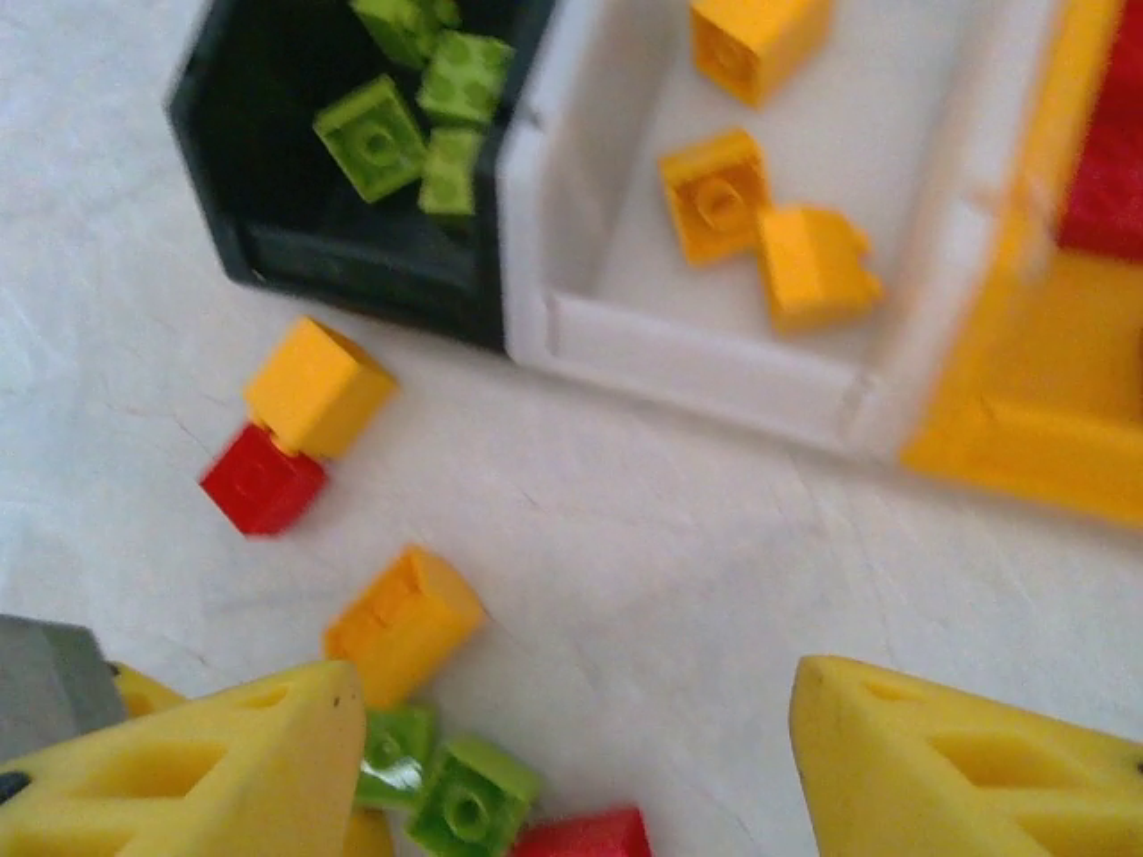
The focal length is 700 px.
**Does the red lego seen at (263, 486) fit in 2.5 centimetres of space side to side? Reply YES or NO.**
NO.

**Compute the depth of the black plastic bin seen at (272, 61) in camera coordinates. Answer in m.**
I'd say 0.254 metres.

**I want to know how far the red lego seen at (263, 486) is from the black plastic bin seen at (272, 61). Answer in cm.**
Looks like 15.5 centimetres.

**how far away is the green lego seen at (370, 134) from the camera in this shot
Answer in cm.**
Around 26.6 centimetres.

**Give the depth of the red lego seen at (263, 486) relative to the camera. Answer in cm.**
Depth: 25.6 centimetres.

